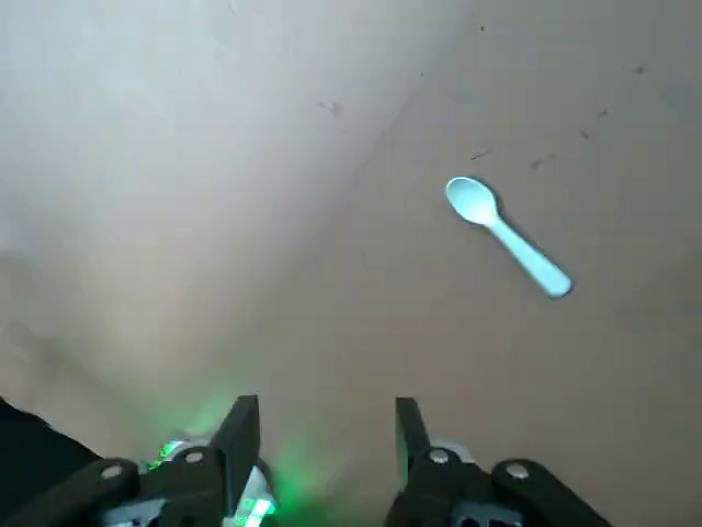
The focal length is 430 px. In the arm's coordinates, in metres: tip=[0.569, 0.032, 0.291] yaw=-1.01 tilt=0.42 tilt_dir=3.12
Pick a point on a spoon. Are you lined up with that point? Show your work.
Spoon: at (472, 198)
Spot straight below the gripper: (414, 192)
Gap right in the picture ≈ 0.052 m
Gap up in the picture ≈ -0.001 m
Picture right, in the arm's axes = (cos(yaw), sin(yaw)) = (cos(-1.01), sin(-1.01)) = (0.532, -0.847)
Picture up, in the arm's axes = (-sin(yaw), cos(yaw)) = (0.847, 0.532)
Move = gap right · picture right + gap up · picture up = 0.052 · (0.532, -0.847) + (-0.001) · (0.847, 0.532) = (0.027, -0.045) m
Target = tip + move = (0.569, 0.032) + (0.027, -0.045) = (0.596, -0.013) m
Length of the move = √(0.027² + (-0.045)²) = 0.052 m
Lined up (within 0.02 m)? 0.052 ≥ 0.02, so no
